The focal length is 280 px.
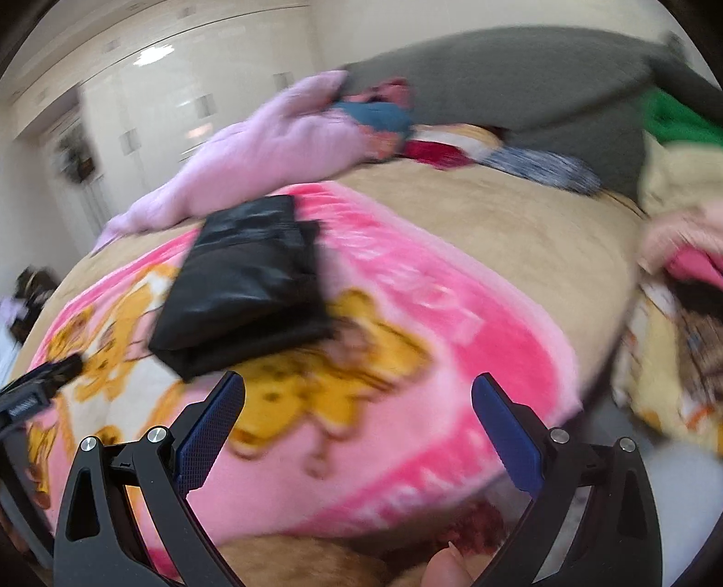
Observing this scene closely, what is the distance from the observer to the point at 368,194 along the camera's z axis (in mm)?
721

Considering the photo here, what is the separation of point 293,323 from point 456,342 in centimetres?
16.9

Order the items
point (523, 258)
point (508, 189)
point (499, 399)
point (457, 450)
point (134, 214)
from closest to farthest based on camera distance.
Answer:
point (499, 399) → point (457, 450) → point (523, 258) → point (508, 189) → point (134, 214)

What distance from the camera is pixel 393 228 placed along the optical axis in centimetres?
49.5

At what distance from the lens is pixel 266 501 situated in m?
0.17

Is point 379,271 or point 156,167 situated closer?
point 379,271

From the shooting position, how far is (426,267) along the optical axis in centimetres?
37.8

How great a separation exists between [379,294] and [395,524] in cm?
25.6

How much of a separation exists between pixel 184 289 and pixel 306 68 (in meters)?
3.01

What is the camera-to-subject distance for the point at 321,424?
0.709ft

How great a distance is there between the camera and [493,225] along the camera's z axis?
1.568 ft

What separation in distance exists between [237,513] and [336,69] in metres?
2.99

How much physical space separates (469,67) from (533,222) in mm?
937

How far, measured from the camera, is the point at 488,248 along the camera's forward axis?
0.41 m

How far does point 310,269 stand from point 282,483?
0.21m

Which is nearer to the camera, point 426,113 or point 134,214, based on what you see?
point 134,214

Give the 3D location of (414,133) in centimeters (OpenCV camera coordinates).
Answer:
(21.7, -65.8, 101.4)

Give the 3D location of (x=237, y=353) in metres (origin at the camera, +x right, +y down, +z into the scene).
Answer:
(-0.135, 0.065, 0.282)

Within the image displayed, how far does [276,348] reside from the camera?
0.29 metres

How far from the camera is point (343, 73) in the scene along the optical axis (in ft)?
3.18

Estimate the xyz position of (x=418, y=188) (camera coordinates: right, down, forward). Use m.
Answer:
(0.149, -0.275, 0.696)

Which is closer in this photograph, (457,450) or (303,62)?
(457,450)

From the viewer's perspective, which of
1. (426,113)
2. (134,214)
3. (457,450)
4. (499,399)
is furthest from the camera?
(426,113)
